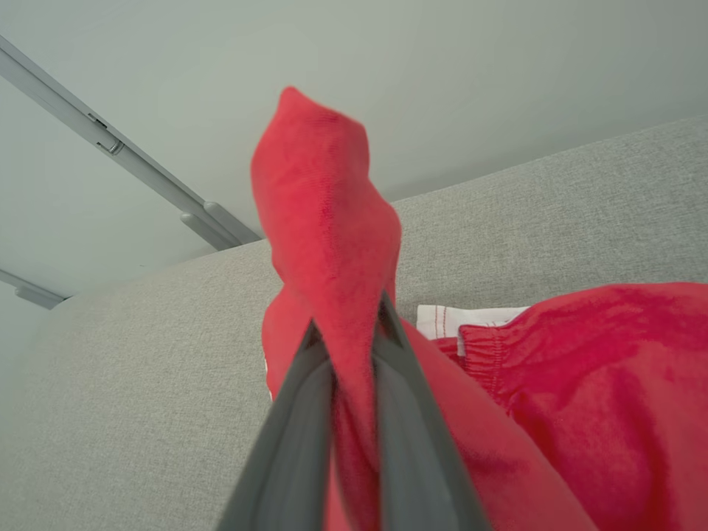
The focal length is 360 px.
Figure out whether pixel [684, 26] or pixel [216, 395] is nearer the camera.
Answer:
pixel [216, 395]
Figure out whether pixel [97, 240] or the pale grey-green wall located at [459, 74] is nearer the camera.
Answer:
the pale grey-green wall located at [459, 74]
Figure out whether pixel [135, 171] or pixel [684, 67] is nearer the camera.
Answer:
pixel [684, 67]
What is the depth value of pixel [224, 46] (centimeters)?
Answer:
45.9 centimetres
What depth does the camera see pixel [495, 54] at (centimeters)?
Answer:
43.4 centimetres
